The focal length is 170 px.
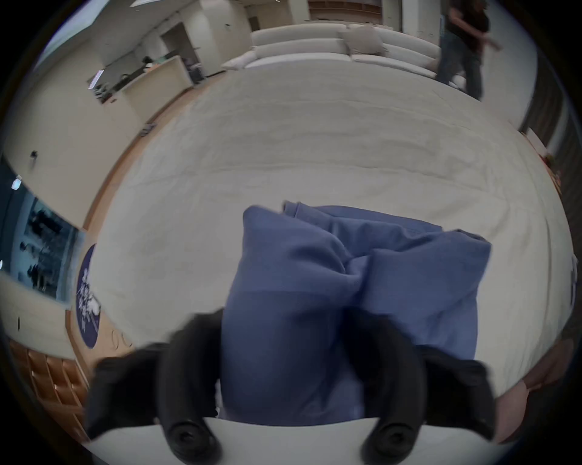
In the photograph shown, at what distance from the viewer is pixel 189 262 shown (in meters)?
0.19

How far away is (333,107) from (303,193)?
23.1cm

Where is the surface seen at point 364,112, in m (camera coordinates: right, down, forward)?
(0.142, -0.235, 0.260)

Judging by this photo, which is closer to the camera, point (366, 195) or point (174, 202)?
point (366, 195)

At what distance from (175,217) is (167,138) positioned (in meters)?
0.34

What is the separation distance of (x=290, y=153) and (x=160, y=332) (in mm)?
306

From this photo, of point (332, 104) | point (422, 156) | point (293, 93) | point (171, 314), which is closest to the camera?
point (171, 314)

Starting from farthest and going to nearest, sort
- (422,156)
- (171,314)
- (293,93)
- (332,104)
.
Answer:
(293,93) > (332,104) > (422,156) > (171,314)

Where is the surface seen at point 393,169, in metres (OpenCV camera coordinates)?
(0.139, -0.086, 0.197)

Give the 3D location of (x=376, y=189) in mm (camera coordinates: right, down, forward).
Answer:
(104, -53, 188)

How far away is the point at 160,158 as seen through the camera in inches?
12.27

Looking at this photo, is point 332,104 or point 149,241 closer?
point 149,241

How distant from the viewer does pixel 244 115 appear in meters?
0.31

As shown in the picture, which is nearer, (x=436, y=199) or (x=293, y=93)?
(x=436, y=199)

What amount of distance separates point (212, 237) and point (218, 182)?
0.283 ft

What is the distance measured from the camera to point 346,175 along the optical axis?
0.664ft

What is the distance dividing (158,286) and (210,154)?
23.4 cm

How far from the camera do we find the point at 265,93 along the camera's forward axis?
356 mm

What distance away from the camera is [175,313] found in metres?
0.16

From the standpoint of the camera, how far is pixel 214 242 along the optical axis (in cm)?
19.3

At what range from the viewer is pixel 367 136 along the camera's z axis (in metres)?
0.23

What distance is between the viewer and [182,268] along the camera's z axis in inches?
7.31

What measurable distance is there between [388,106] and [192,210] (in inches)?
16.79
